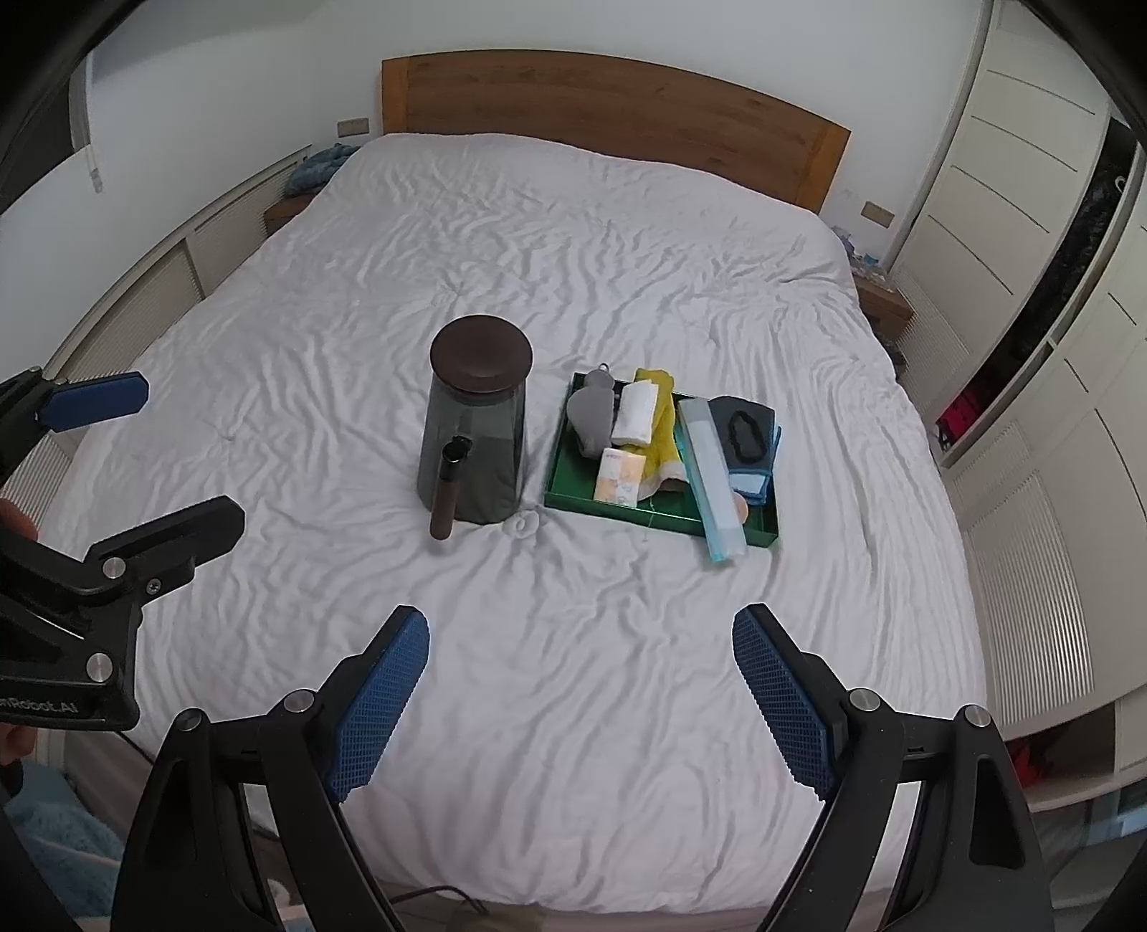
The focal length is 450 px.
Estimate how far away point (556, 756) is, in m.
0.39
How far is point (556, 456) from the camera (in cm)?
58.0
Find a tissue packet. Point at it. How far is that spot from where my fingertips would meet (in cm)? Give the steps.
Where the fingertips would meet: at (593, 606), depth ≈ 12.9 cm
Tissue packet: at (617, 477), depth ≈ 54.8 cm
Ahead = object depth − fingertip depth = 54.8 − 12.9 = 41.9 cm
Right of the fingertips ≈ 3.3 cm
Down from the fingertips ≈ -4.2 cm
Distance = √(ahead² + right² + down²) = √(41.9² + 3.3² + (-4.2)²) = 42.2 cm
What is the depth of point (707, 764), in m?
0.40
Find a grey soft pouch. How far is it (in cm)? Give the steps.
Position in the image: (592, 420)
Opposite edges: (566, 411), (615, 411)
Apparent size = 615 − 566 = 49 px
Real size ≈ 6.6 cm
Depth = focal length × real size / apparent size = 450 × 6.6 / 49 = 60.6 cm
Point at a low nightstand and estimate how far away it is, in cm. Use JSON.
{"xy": [885, 298], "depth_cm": 144.3}
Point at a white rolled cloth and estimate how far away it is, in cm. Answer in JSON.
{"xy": [635, 413], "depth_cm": 59.2}
